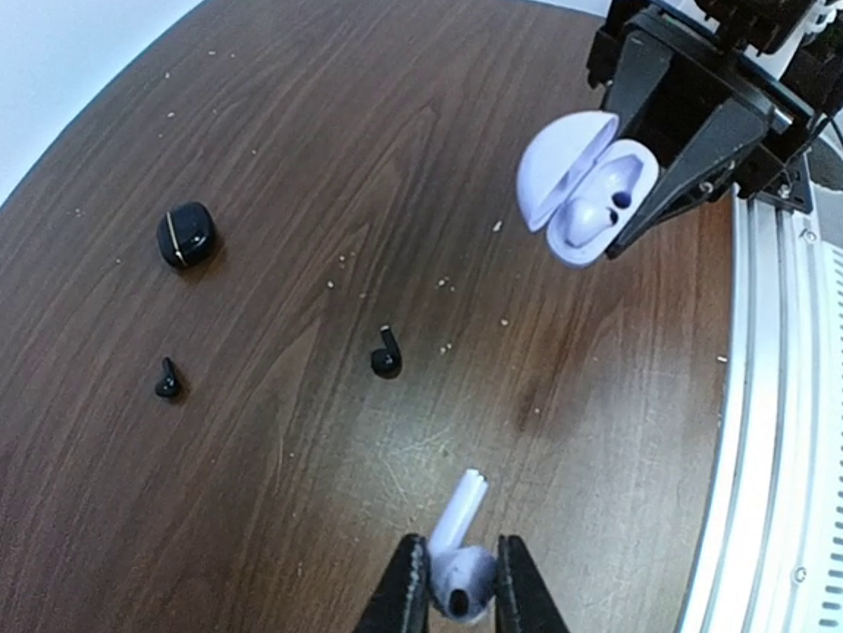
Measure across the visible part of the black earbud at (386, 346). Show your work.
Actual size ≈ 3.2 cm
Edges: (386, 326), (386, 378)
Apparent size = 378 − 326 = 52 px
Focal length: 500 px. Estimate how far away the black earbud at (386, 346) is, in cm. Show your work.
Distance = focal length × actual size ÷ apparent size = 500 × 3.2 ÷ 52 = 30.8 cm
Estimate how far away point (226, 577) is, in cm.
23.5
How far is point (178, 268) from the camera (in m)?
0.330
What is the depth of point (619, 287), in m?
0.330
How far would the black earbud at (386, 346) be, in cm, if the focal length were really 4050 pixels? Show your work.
Distance = focal length × actual size ÷ apparent size = 4050 × 3.2 ÷ 52 = 249.2 cm
